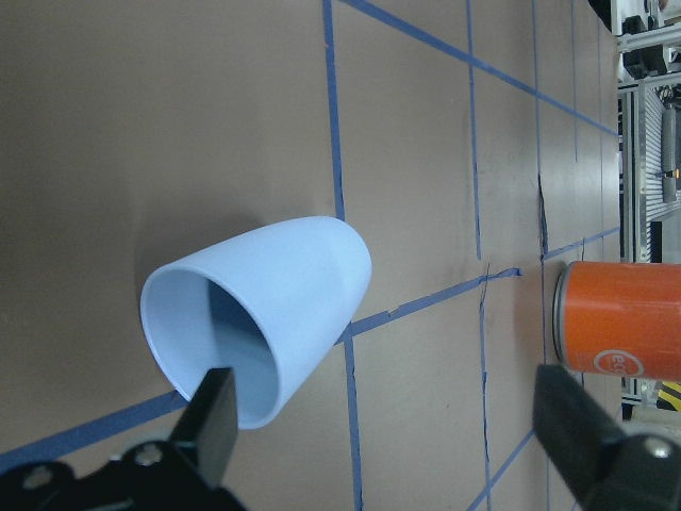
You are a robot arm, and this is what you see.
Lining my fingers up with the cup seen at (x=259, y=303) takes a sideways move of 4.7 centimeters left.
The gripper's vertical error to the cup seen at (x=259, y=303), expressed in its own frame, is 1.2 centimeters up.
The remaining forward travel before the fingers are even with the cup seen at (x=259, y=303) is 3.3 centimeters.
